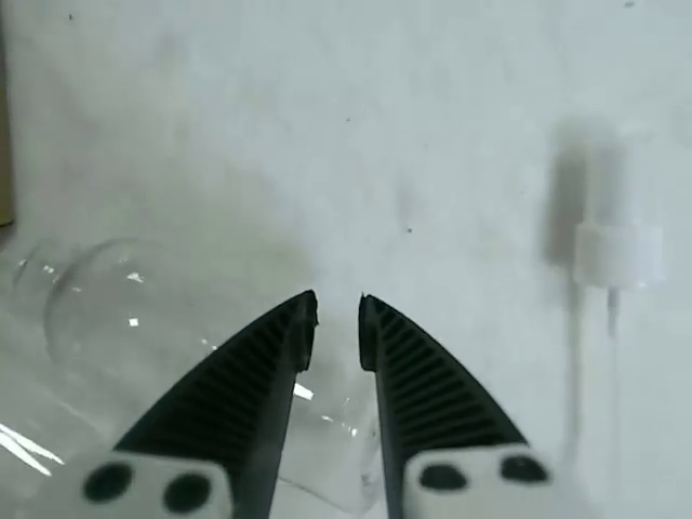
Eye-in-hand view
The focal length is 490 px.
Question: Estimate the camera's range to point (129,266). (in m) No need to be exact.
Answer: around 0.16m

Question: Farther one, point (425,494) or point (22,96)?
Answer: point (22,96)

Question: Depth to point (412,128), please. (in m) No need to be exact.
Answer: around 0.15m

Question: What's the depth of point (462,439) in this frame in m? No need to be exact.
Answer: around 0.09m

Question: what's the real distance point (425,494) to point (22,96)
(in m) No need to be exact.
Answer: around 0.16m

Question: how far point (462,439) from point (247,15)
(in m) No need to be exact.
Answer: around 0.13m

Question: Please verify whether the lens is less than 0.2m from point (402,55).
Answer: yes

